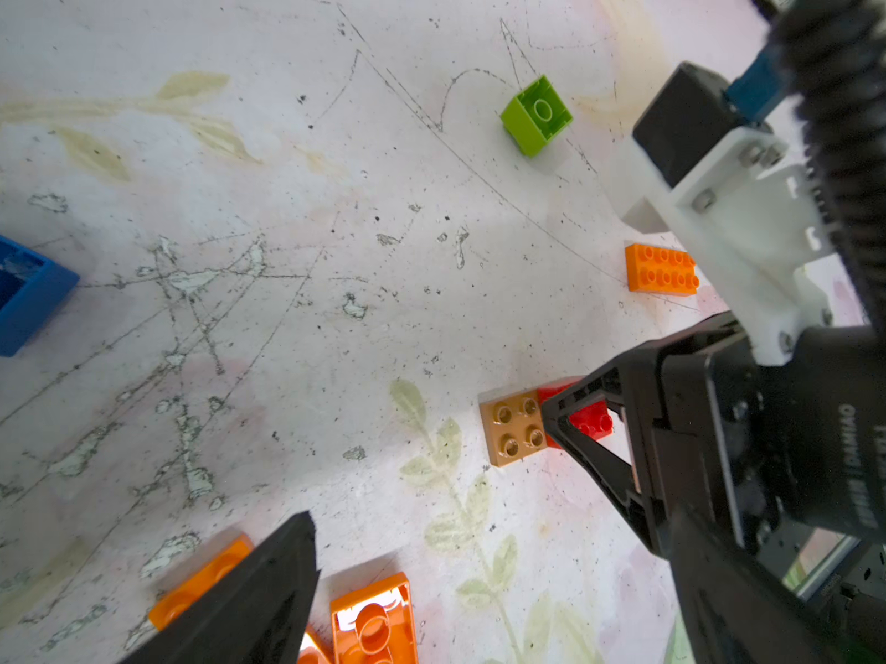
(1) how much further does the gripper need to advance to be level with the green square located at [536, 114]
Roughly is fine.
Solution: 8 inches
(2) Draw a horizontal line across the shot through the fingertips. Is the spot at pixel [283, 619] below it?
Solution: Yes
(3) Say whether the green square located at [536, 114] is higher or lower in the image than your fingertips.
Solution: Higher
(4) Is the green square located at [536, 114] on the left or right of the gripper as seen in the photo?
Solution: Right
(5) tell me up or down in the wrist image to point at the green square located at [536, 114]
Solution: Up
